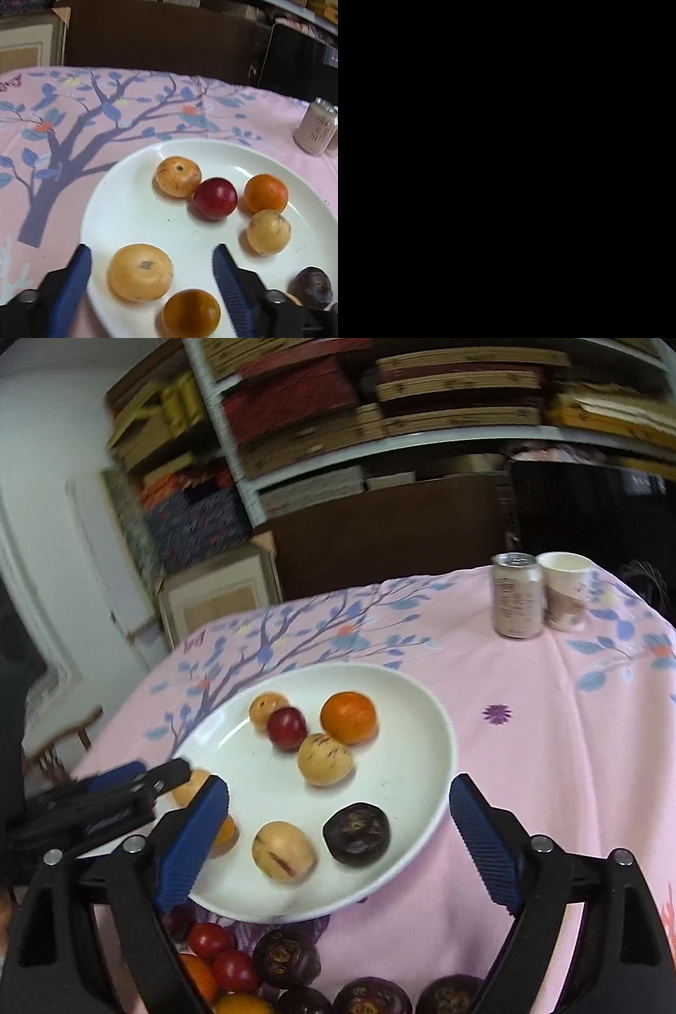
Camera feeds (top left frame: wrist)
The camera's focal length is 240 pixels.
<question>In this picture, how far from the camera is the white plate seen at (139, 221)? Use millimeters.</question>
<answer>It's about 213 mm away.</answer>
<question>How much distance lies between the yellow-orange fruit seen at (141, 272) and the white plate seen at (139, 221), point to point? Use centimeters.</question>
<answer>They're about 7.0 cm apart.</answer>
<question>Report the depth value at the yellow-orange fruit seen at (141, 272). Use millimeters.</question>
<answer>That's 147 mm.</answer>
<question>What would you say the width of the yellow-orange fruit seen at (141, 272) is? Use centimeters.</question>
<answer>4.3 cm or so.</answer>
